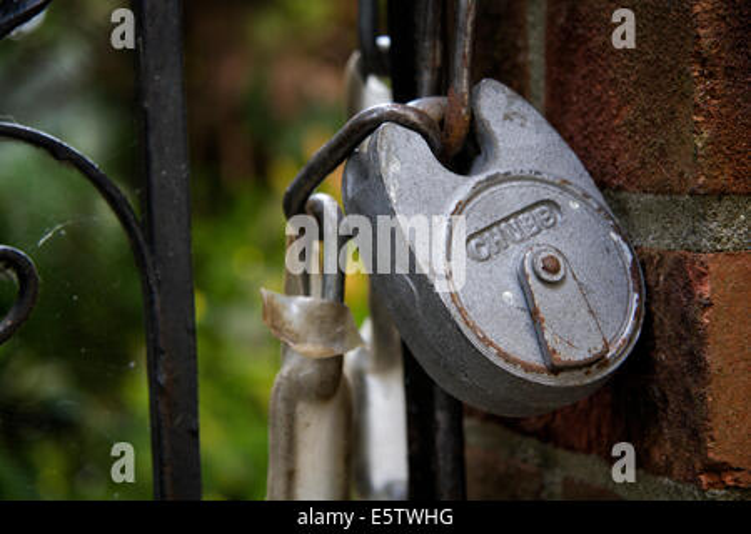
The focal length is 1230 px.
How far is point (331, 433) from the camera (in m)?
0.336
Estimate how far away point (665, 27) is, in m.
0.310
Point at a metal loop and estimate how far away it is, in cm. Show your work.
Location: (351, 142)
Edges: (284, 194), (421, 110)
Size in the image = √((421 − 284)² + (194 − 110)²) = 161 px
Actual size ≈ 4.0 cm
Distance = focal length × actual size / size in the image = 1230 × 4.0 / 161 = 30.6 cm
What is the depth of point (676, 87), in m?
0.308
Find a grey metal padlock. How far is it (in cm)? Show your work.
Location: (513, 261)
Edges: (393, 124), (579, 397)
Size in the image = √((579 − 393)² + (397 − 124)²) = 330 px
Actual size ≈ 8.0 cm
Distance = focal length × actual size / size in the image = 1230 × 8.0 / 330 = 29.8 cm
